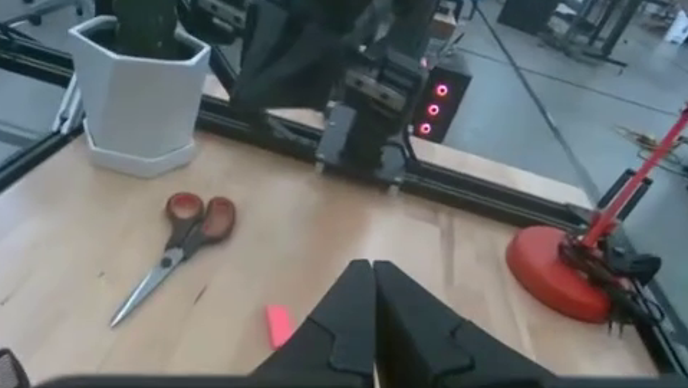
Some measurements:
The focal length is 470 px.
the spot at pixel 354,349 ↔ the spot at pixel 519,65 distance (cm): 531.9
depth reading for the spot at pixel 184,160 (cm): 56.7
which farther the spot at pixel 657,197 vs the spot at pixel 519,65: spot at pixel 519,65
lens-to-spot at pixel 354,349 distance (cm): 6.5
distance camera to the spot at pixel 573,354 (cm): 48.9
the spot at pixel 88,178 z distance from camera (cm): 50.5
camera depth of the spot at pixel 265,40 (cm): 30.8
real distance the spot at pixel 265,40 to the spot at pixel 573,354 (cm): 43.7
